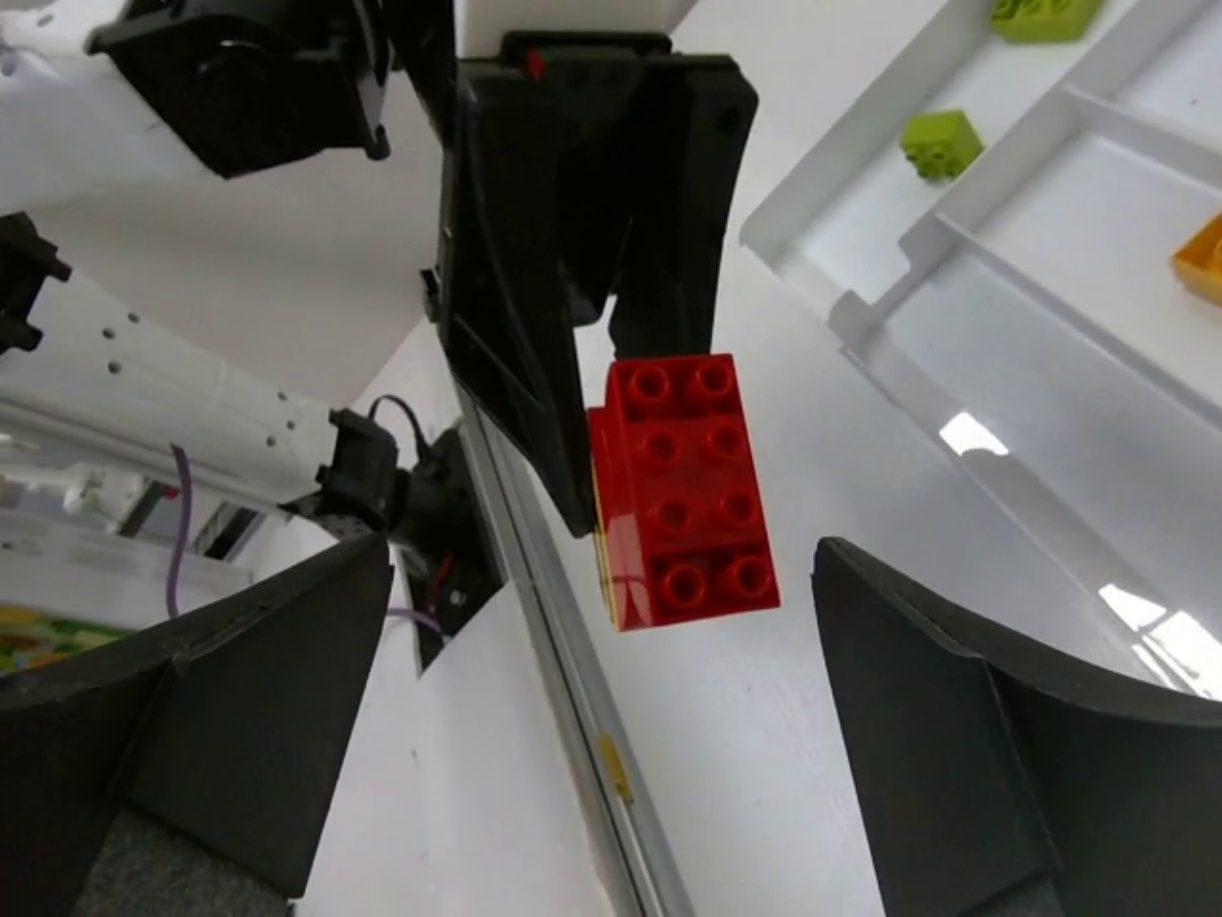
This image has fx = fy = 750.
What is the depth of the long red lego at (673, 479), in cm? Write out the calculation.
Actual size ≈ 6.1 cm
Edges: (656, 360), (695, 620)
Size in the image = sqrt((695 - 656)^2 + (620 - 360)^2) = 263 px
Depth = focal length * actual size / size in the image = 750 * 6.1 / 263 = 17.4 cm
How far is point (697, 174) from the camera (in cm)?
21.0
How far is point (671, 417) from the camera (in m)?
0.181
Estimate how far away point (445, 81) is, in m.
0.238
